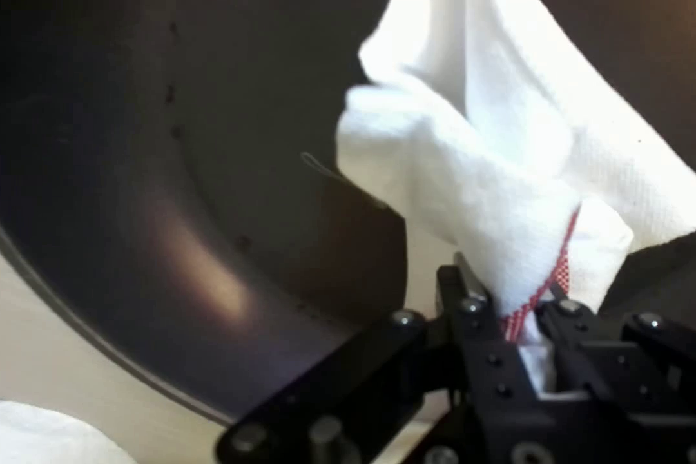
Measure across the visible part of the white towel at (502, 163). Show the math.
True span ≈ 6.9 cm
Edge pixels: (429, 231), (599, 75)
Span in the image = √((599 − 429)² + (231 − 75)²) = 231 px
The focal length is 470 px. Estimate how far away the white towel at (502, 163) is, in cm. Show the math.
Depth = focal length × true span ÷ span in the image = 470 × 6.9 ÷ 231 = 14.0 cm
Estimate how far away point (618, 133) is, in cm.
13.6
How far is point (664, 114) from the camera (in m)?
0.169
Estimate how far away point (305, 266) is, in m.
0.228
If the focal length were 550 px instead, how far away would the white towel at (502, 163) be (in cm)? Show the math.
Depth = focal length × true span ÷ span in the image = 550 × 6.9 ÷ 231 = 16.4 cm
